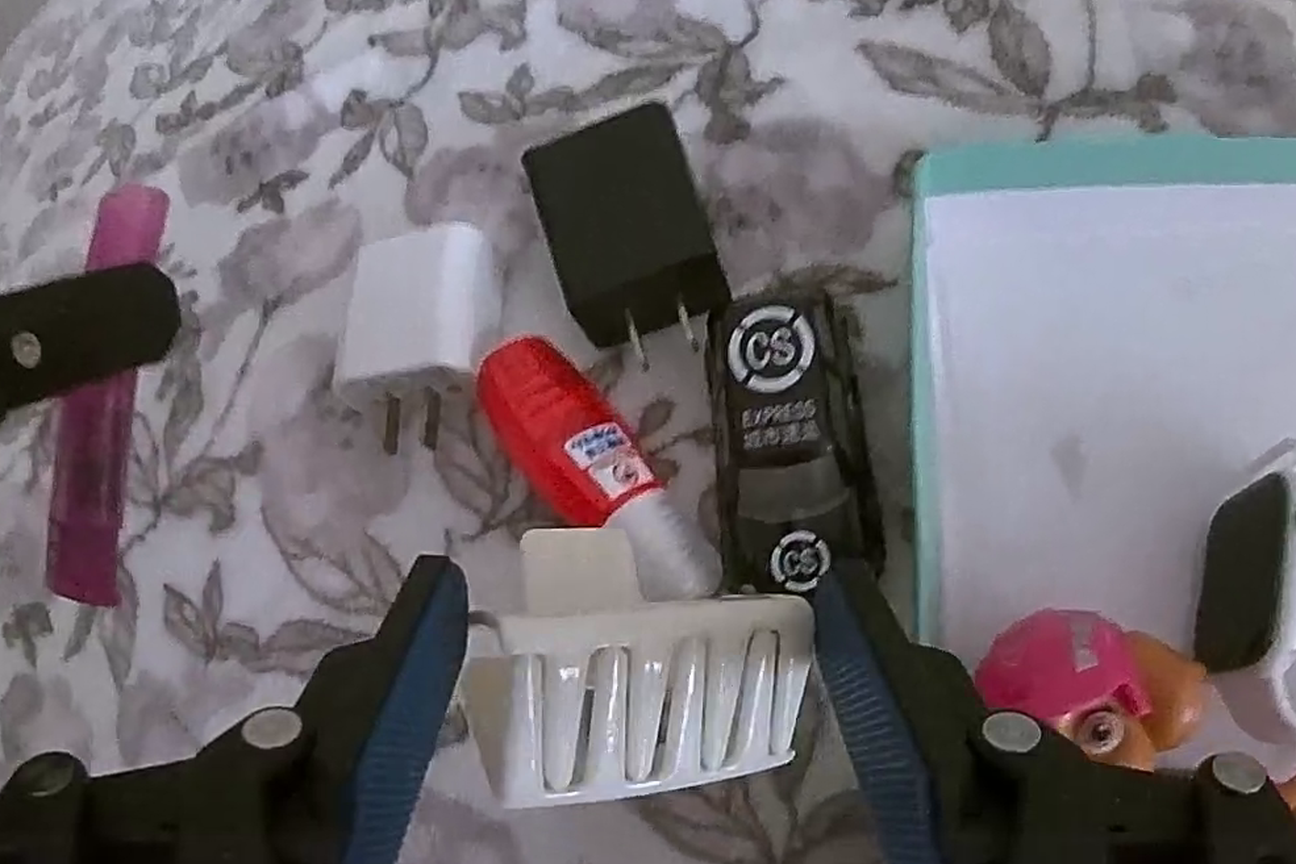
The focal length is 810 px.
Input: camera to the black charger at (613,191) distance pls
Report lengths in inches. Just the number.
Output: 7.6
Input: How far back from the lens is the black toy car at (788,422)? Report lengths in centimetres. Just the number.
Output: 15.4
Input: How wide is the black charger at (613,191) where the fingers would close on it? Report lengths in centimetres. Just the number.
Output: 3.7
